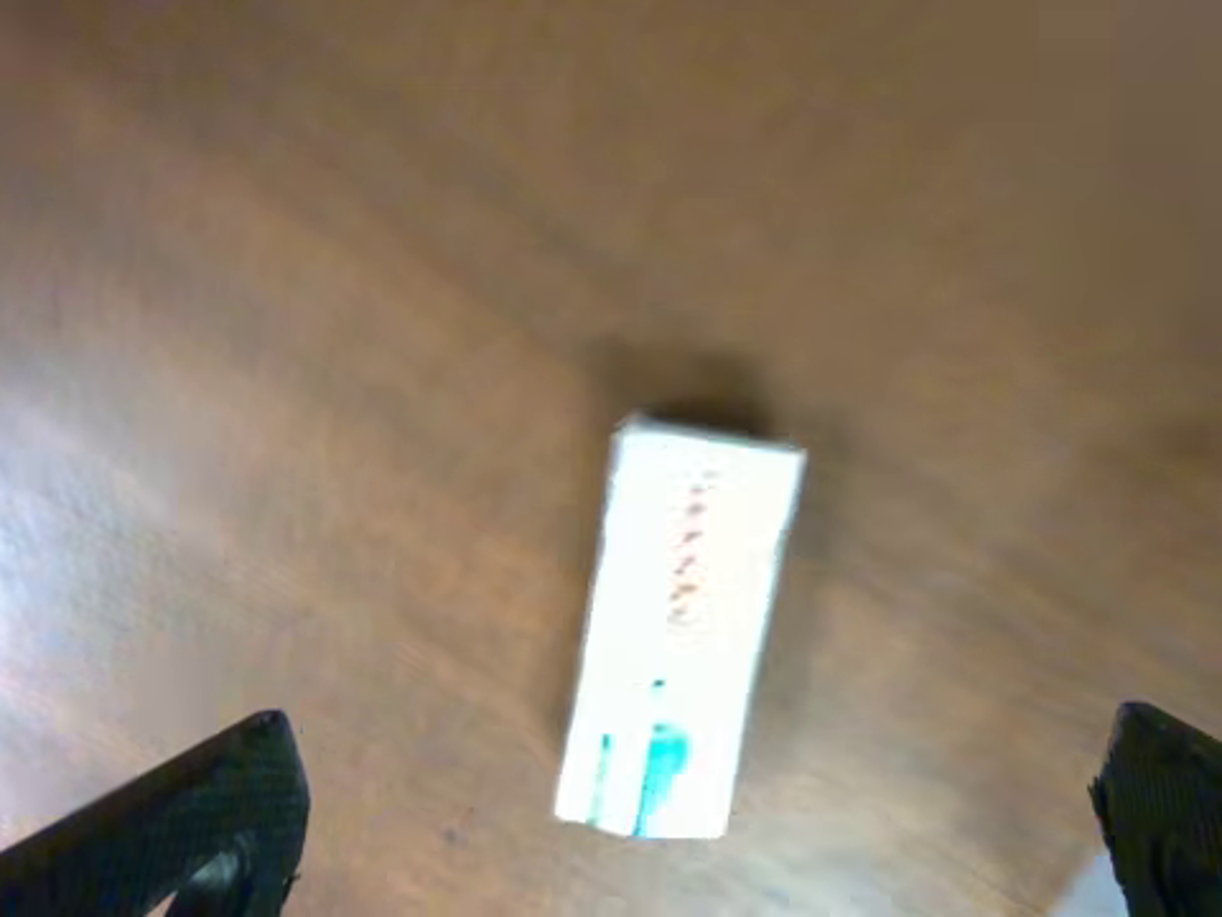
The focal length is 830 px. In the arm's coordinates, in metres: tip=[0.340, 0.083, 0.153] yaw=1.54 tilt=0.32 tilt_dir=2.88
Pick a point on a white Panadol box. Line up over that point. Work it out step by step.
White Panadol box: at (703, 485)
Spot straight below the gripper: (670, 510)
Gap right in the image ≈ 0.010 m
Gap up in the image ≈ 0.006 m
Image right, in the arm's axes = (cos(yaw), sin(yaw)) = (cos(1.54), sin(1.54)) = (0.031, 1.000)
Image up, in the arm's axes = (-sin(yaw), cos(yaw)) = (-1.000, 0.031)
Move = gap right × image right + gap up × image up = 0.010 × (0.031, 1.000) + 0.006 × (-1.000, 0.031) = (-0.006, 0.010) m
New position = tip + move = (0.340, 0.083) + (-0.006, 0.010) = (0.334, 0.093) m
Length of the move = √((-0.006)² + 0.010²) = 0.012 m
Already lined up (within 0.02 m)? 0.012 < 0.02, so yes
